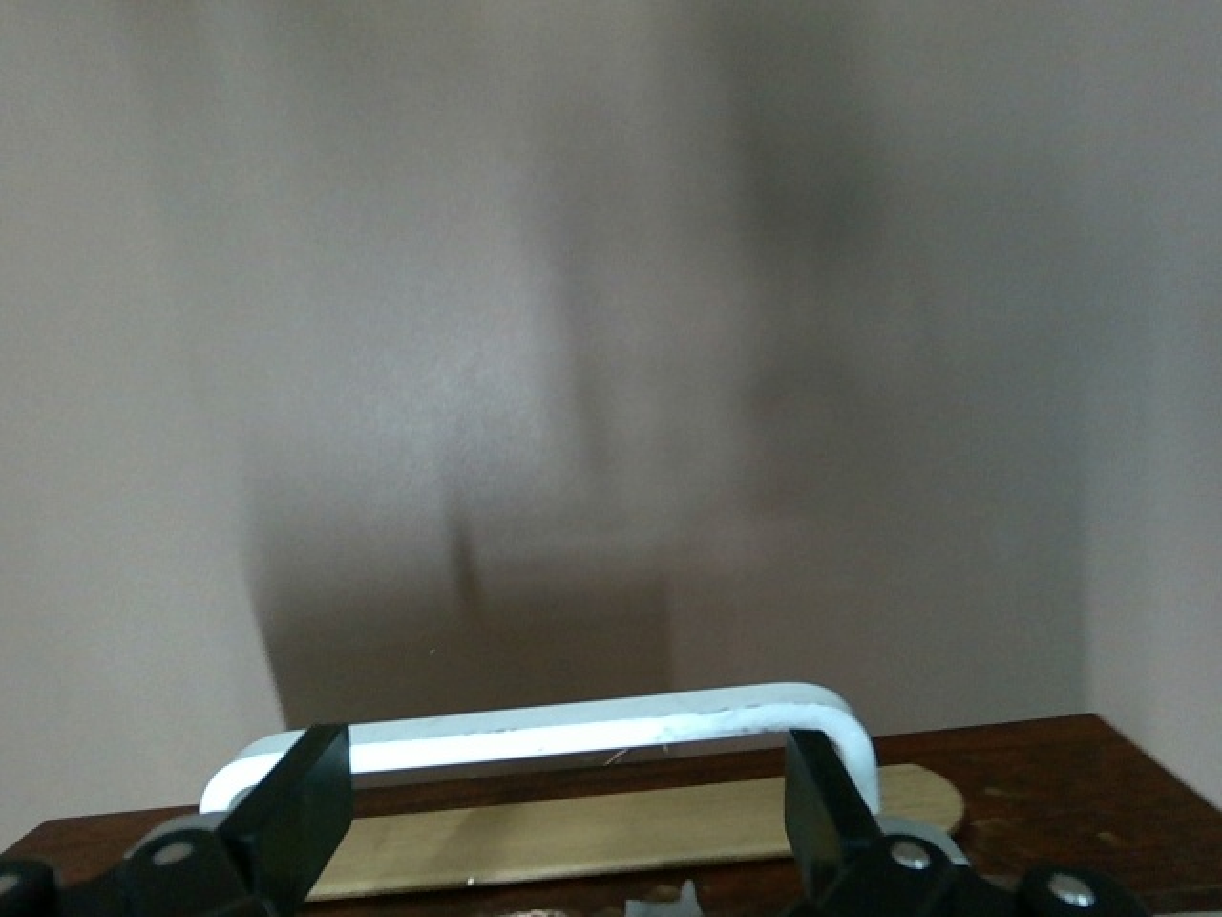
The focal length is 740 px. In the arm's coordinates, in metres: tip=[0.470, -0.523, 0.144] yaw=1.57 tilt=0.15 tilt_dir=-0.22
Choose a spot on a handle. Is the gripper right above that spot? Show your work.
Handle: pixel (554, 730)
Where the gripper would land: (570, 746)
Gap right in the image ≈ -0.003 m
Gap up in the image ≈ 0.005 m
Image right, in the arm's axes = (cos(yaw), sin(yaw)) = (cos(1.57), sin(1.57)) = (0.001, 1.000)
Image up, in the arm's axes = (-sin(yaw), cos(yaw)) = (-1.000, 0.001)
Move = gap right × image right + gap up × image up = -0.003 × (0.001, 1.000) + 0.005 × (-1.000, 0.001) = (-0.005, -0.003) m
New position = tip + move = (0.470, -0.523) + (-0.005, -0.003) = (0.465, -0.526) m
Distance to move = √((-0.005)² + (-0.003)²) = 0.006 m
Lined up (within 0.02 m)? 0.006 < 0.02, so yes
